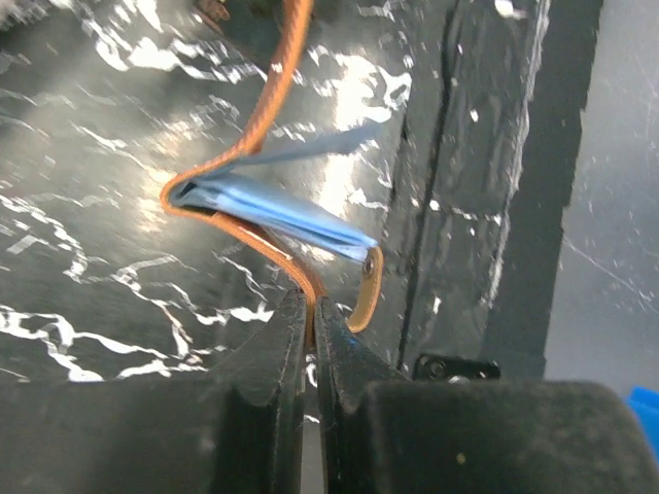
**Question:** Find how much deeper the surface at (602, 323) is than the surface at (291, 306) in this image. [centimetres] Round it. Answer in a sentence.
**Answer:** The depth gap between the surface at (291, 306) and the farther surface at (602, 323) is 25 cm.

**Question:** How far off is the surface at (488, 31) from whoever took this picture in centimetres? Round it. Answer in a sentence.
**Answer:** The scene depth at the surface at (488, 31) is 35 cm.

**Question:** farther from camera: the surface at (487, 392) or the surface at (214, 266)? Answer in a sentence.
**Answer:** Depth comparison of the surface at (487, 392) and the surface at (214, 266): the farther is the surface at (214, 266).

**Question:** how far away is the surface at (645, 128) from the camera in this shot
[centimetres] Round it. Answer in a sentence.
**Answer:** The z-distance from the camera to the surface at (645, 128) is 38 cm.

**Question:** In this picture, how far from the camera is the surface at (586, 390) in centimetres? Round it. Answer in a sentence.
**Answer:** Measured from the camera, the surface at (586, 390) is 3 cm away.

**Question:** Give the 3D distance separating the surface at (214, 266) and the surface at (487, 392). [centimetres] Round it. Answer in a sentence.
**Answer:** As the crow flies, the surface at (214, 266) to the surface at (487, 392) is 29 cm.

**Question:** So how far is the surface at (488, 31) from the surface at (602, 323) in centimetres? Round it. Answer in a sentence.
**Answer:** The segment joining the surface at (488, 31) and the surface at (602, 323) has a length of 26 cm.

